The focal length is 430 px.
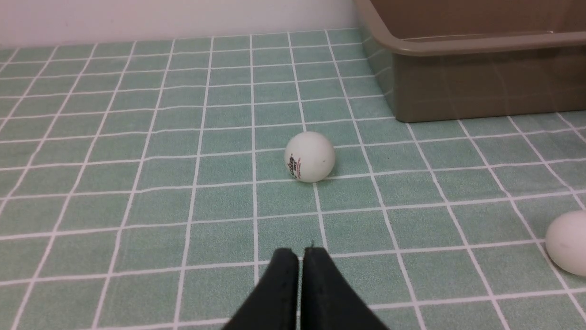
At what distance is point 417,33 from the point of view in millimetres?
514

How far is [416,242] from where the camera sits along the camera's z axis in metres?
0.294

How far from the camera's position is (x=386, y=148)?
0.374 metres

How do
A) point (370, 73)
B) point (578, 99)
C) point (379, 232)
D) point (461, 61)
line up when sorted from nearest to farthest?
point (379, 232), point (461, 61), point (578, 99), point (370, 73)

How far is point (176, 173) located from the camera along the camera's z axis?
0.346 metres

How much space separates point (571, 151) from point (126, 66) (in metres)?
0.449

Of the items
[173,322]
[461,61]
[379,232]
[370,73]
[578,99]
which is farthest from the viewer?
[370,73]

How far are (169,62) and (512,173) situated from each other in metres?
0.369

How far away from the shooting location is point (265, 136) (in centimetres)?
38.6

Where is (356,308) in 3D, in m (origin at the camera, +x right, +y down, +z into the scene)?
(0.012, 0.028, 0.083)

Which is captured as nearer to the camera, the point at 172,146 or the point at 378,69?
the point at 172,146

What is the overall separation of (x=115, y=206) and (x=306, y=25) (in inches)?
13.70

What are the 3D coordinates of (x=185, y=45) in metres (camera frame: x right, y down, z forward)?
(-0.130, -0.145, 0.524)

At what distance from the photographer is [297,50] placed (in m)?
0.518

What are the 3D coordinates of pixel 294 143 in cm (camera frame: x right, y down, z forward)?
(0.1, -1.6, 32.2)

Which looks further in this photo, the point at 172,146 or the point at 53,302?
the point at 172,146

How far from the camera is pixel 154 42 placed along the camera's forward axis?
0.528 meters

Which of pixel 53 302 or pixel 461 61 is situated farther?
pixel 461 61

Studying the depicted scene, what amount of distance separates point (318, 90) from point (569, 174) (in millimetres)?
235

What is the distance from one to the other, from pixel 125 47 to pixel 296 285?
0.500 m

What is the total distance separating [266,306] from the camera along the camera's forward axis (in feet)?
0.274

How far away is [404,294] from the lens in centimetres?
26.3

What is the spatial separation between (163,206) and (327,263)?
23.8 cm
